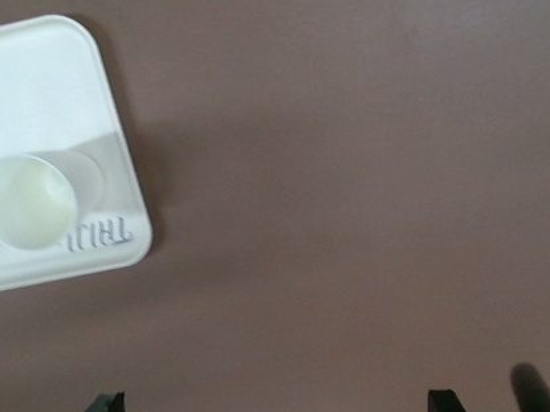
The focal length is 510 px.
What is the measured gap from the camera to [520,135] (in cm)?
43.3

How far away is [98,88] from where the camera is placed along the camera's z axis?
444 mm

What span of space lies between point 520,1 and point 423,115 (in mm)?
119

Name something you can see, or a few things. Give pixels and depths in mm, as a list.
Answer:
- cup (28, 199): 445 mm
- tray (3, 93): 454 mm

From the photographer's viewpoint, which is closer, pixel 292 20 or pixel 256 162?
pixel 292 20

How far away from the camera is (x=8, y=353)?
525 millimetres

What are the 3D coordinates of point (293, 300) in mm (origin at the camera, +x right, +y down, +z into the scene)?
(18, 90, 488)

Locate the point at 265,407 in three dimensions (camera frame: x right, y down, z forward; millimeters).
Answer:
(-9, 206, 521)

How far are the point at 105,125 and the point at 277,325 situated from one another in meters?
0.241

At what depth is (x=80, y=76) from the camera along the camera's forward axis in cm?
44.3

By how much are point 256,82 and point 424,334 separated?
285 millimetres

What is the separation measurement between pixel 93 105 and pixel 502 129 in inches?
13.91

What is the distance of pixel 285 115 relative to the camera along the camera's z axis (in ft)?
1.460

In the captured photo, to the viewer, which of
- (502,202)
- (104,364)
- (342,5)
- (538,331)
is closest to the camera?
(342,5)

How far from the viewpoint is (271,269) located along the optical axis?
48.2cm

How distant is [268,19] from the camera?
0.426 m

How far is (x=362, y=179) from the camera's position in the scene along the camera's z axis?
1.489 feet

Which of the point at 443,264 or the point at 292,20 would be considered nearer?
the point at 292,20
